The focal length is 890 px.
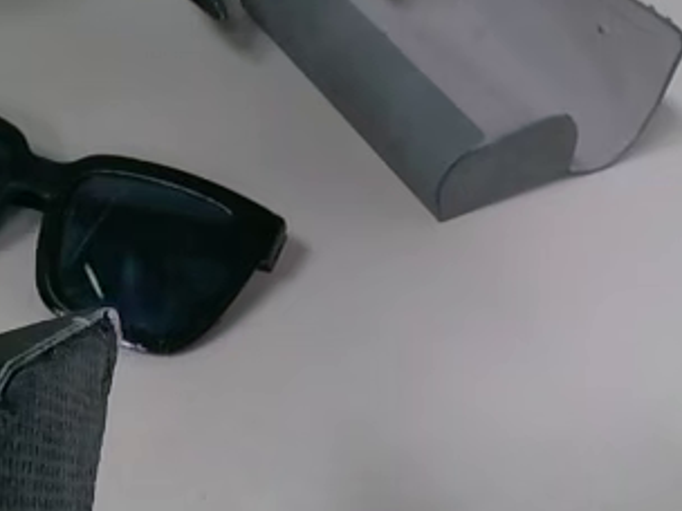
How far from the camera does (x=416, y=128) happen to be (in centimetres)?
28.8

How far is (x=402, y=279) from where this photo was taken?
0.26 metres

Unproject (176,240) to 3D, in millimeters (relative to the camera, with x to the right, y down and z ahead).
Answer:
(-45, -4, 244)

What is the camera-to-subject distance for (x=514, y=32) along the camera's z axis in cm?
36.4

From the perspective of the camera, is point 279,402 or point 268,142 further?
point 268,142

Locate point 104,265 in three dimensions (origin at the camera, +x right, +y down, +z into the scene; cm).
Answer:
(-6.4, 0.3, 23.9)

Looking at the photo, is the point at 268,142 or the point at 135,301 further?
the point at 268,142

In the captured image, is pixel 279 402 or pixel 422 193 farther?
pixel 422 193

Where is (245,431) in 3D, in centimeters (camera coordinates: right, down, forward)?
(-2.4, 4.4, 22.0)

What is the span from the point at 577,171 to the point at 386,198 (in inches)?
2.72

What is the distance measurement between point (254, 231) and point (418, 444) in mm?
74

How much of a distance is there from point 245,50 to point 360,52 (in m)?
0.06

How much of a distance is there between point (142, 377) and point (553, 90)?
0.20 m

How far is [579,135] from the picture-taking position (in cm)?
32.2

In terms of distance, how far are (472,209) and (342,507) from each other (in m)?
0.12

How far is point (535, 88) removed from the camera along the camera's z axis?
0.34 metres

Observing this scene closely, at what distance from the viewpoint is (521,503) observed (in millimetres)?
208

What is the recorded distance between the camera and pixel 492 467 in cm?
21.6

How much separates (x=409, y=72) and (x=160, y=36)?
0.11 metres

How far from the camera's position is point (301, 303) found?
0.25 meters

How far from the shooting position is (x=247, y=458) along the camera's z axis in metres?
0.21
